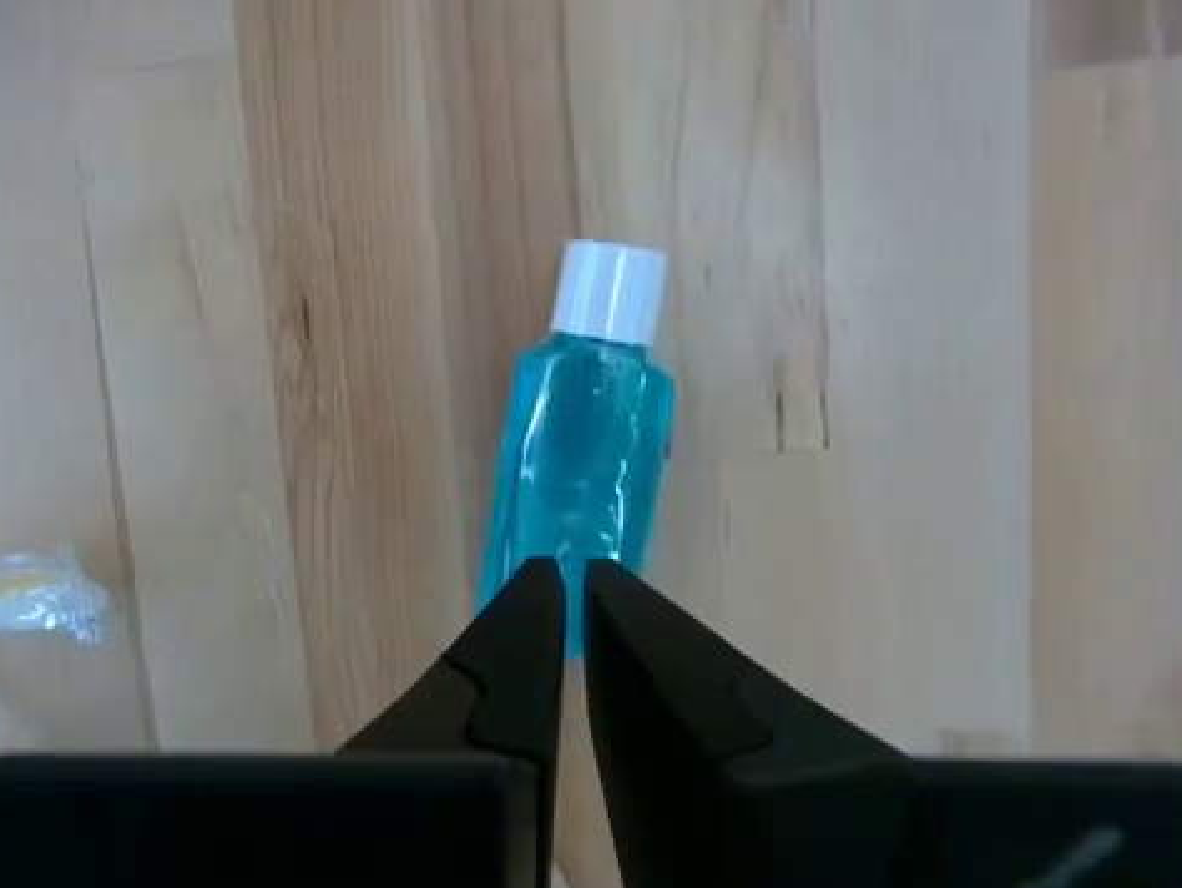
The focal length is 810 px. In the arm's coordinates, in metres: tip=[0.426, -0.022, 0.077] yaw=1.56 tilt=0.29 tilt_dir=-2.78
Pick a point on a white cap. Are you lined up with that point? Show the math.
White cap: at (612, 273)
Where the gripper would land: (576, 509)
Gap right in the picture ≈ 0.006 m
Gap up in the picture ≈ 0.050 m
Picture right, in the arm's axes = (cos(yaw), sin(yaw)) = (cos(1.56), sin(1.56)) = (0.011, 1.000)
Picture up, in the arm's axes = (-sin(yaw), cos(yaw)) = (-1.000, 0.011)
Move = gap right × picture right + gap up × picture up = 0.006 × (0.011, 1.000) + 0.050 × (-1.000, 0.011) = (-0.050, 0.007) m
Target = tip + move = (0.426, -0.022) + (-0.050, 0.007) = (0.376, -0.015) m
Distance to move = √((-0.050)² + 0.007²) = 0.050 m
Lined up (within 0.02 m)? 0.050 ≥ 0.02, so no
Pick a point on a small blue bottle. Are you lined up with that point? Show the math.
Small blue bottle: at (584, 440)
Where the gripper would land: (576, 509)
Gap right in the picture ≈ 0.001 m
Gap up in the picture ≈ 0.015 m
Picture right, in the arm's axes = (cos(yaw), sin(yaw)) = (cos(1.56), sin(1.56)) = (0.011, 1.000)
Picture up, in the arm's axes = (-sin(yaw), cos(yaw)) = (-1.000, 0.011)
Move = gap right × picture right + gap up × picture up = 0.001 × (0.011, 1.000) + 0.015 × (-1.000, 0.011) = (-0.015, 0.001) m
Target = tip + move = (0.426, -0.022) + (-0.015, 0.001) = (0.411, -0.021) m
Distance to move = √((-0.015)² + 0.001²) = 0.015 m
Lined up (within 0.02 m)? 0.015 < 0.02, so yes
